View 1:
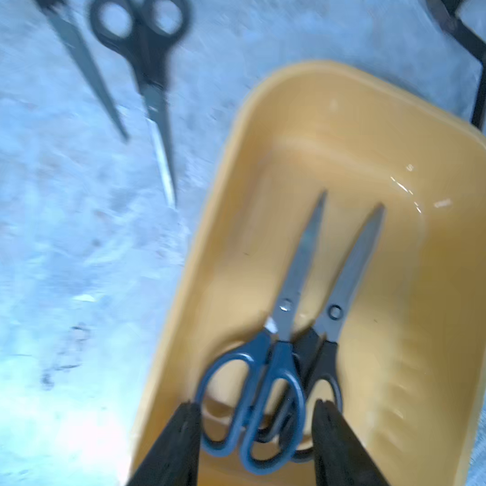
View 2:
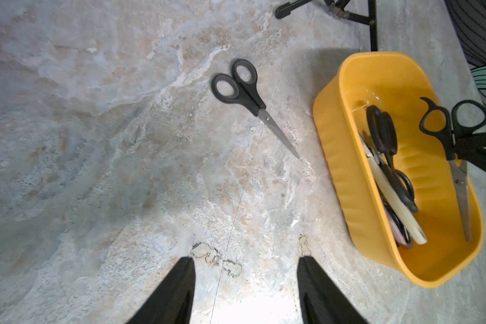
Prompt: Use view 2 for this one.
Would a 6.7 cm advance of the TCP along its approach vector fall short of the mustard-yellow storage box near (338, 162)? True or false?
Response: True.

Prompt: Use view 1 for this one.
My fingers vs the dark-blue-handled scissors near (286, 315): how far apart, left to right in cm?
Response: The side-to-side move that centers the gripper on the dark-blue-handled scissors near (286, 315) is 2.3 cm right.

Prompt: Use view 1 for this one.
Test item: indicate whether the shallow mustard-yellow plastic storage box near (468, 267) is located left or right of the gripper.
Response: The shallow mustard-yellow plastic storage box near (468, 267) lies to the gripper's right.

